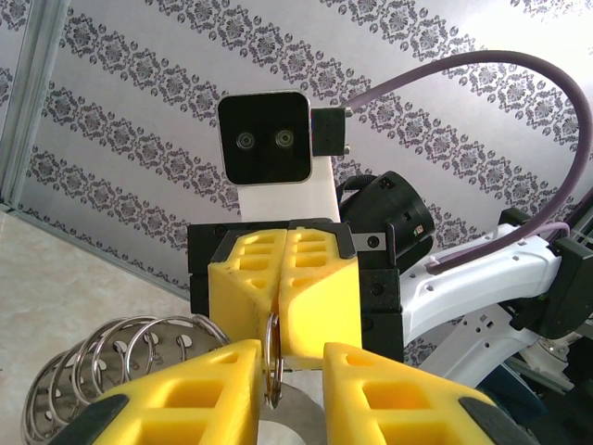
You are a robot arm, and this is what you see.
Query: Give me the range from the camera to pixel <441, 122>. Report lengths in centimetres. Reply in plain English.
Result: Depth: 65.0cm.
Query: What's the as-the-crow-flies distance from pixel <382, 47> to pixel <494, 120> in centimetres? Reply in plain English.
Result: Around 23.9cm.
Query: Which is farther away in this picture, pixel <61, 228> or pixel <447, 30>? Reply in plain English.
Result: Pixel <61, 228>, by depth.
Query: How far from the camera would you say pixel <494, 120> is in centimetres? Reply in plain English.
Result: 64.3cm from the camera.
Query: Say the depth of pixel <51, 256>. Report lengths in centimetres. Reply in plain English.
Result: 62.9cm from the camera.
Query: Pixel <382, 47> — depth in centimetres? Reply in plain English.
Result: Depth: 61.3cm.
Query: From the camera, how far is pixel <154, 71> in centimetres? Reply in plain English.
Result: About 65.2cm.
